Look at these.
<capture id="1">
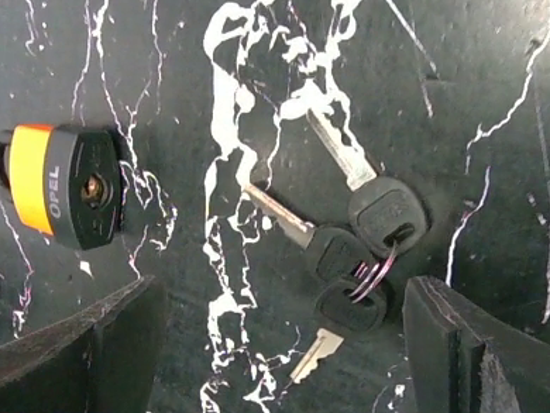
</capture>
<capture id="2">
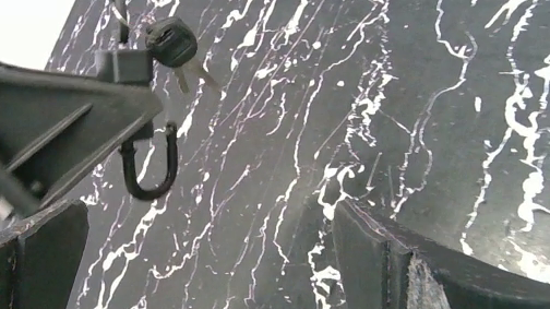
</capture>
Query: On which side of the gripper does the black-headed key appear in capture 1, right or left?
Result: right
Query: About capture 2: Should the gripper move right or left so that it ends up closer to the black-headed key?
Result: left
